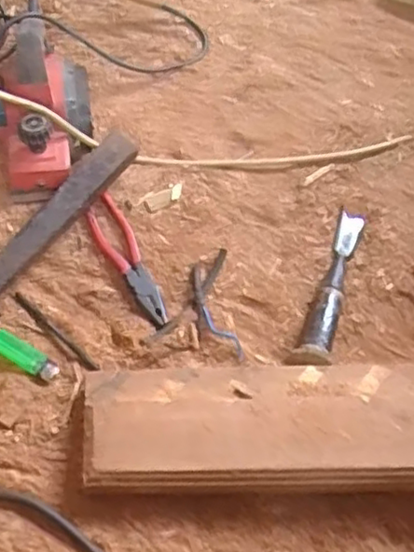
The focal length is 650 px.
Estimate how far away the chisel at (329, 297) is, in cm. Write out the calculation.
Opposite edges: (361, 216), (306, 364)
Physical size ≈ 18.4 cm
Apparent size = √((361 − 306)² + (364 − 216)²) = 158 px
Depth = focal length × physical size / apparent size = 650 × 18.4 / 158 = 75.7 cm
